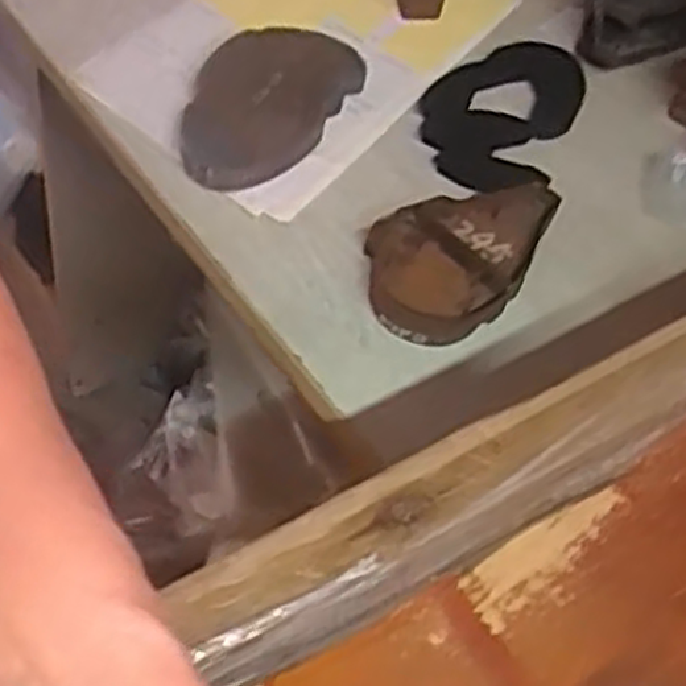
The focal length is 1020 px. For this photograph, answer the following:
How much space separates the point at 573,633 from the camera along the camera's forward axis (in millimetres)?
391

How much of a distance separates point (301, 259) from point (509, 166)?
189mm

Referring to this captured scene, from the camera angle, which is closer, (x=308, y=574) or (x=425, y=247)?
(x=308, y=574)

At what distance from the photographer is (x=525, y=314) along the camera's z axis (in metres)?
0.731

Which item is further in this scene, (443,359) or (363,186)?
(363,186)

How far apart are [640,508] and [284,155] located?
1.357ft

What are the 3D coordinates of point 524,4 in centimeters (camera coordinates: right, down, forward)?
(16.5, -31.1, 98.0)

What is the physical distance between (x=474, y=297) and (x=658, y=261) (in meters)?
0.172

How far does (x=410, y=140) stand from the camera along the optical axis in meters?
0.820

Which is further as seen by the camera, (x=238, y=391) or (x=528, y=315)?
(x=238, y=391)

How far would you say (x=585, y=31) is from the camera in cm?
88.7

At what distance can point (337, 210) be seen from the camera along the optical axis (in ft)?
2.490

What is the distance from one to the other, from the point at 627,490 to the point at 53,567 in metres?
0.249

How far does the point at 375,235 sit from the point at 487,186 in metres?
0.113

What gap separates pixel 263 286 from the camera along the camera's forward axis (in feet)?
2.329

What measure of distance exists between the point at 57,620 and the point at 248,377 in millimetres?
906

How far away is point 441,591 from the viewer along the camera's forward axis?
39.4 centimetres

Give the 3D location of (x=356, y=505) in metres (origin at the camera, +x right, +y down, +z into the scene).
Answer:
(0.005, 0.061, 0.385)

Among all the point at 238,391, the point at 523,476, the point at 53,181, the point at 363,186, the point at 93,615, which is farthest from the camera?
the point at 238,391

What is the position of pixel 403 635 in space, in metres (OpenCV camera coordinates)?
(0.022, 0.109, 0.382)

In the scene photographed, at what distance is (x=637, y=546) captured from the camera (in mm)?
420

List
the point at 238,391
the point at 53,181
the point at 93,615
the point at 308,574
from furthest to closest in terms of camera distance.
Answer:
the point at 238,391, the point at 53,181, the point at 308,574, the point at 93,615

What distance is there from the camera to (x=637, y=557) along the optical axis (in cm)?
41.7
